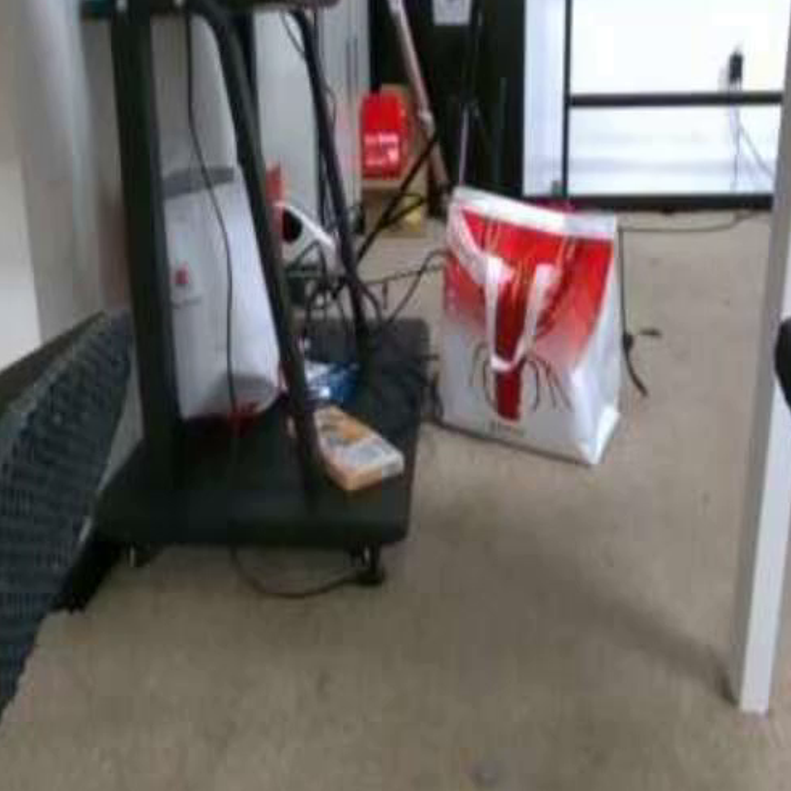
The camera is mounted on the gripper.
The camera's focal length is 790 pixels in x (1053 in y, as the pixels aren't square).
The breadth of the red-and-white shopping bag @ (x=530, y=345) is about 31 cm.
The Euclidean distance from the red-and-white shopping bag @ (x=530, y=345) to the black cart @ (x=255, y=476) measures 47 cm.
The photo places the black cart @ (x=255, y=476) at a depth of 111 cm.
